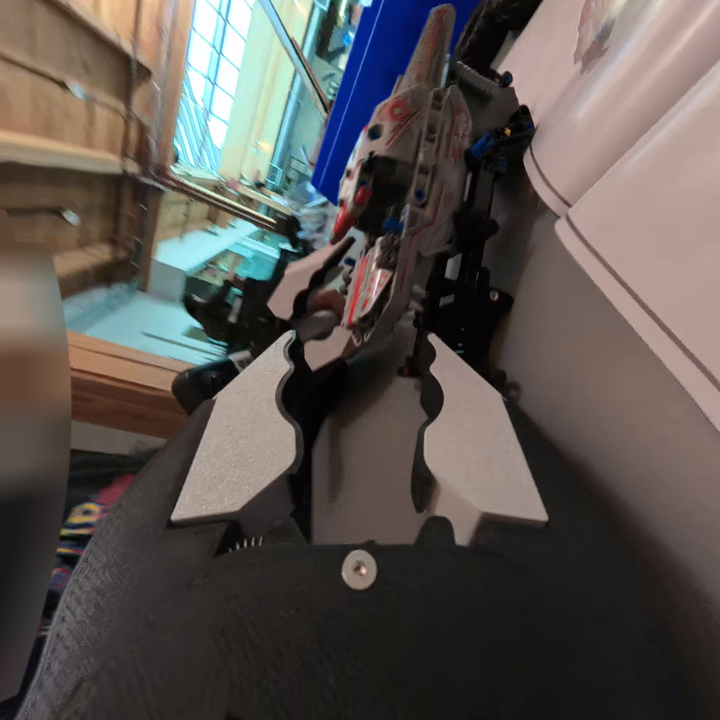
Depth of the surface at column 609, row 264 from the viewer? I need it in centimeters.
roughly 9.5 cm
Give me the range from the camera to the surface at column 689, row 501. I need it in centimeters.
roughly 7.4 cm
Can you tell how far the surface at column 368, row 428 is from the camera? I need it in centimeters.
roughly 26.1 cm
